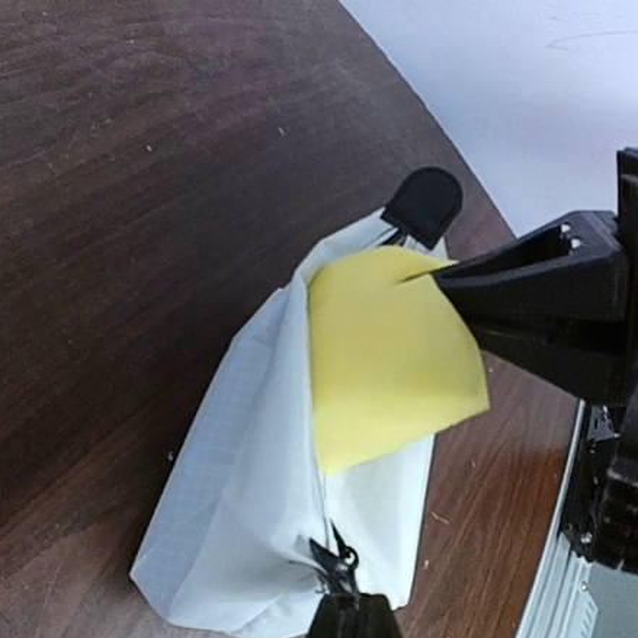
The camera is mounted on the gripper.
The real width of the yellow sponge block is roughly 5 cm.
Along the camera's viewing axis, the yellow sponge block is 14 cm out.
